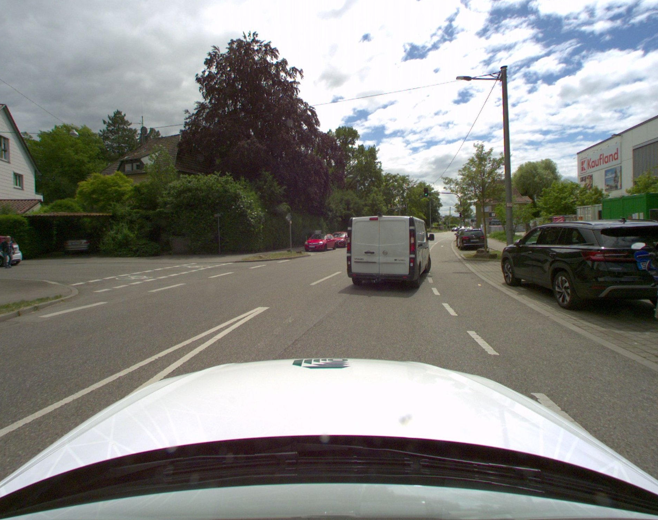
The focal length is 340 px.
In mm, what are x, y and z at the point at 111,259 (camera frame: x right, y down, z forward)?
(-13242, -60, 20019)

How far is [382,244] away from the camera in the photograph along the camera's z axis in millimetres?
8776

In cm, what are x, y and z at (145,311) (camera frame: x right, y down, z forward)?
(-381, 105, 696)

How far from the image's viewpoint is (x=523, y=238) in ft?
28.3

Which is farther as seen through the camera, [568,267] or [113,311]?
[113,311]

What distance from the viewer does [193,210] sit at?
22849 millimetres

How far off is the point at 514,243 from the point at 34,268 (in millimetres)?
19883

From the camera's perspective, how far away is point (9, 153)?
26071 millimetres

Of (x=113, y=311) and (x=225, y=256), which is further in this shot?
(x=225, y=256)

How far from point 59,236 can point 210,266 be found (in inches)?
644

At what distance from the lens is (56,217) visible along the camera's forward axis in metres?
19.8

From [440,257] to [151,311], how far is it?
15.1 metres

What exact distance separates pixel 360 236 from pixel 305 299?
237cm

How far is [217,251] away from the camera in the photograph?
23464mm

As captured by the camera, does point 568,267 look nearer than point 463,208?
Yes

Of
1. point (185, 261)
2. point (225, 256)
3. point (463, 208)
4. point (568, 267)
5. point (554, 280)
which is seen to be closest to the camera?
point (568, 267)

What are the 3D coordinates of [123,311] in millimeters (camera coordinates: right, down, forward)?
(-4354, 1058, 7083)

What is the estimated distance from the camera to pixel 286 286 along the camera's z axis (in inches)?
376

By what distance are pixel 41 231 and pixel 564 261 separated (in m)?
28.6

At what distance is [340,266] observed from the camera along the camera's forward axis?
47.7 ft

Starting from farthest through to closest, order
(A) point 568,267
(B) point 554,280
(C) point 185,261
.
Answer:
(C) point 185,261 → (B) point 554,280 → (A) point 568,267

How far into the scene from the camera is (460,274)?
12.0 m

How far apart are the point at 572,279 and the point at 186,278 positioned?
11.6 metres
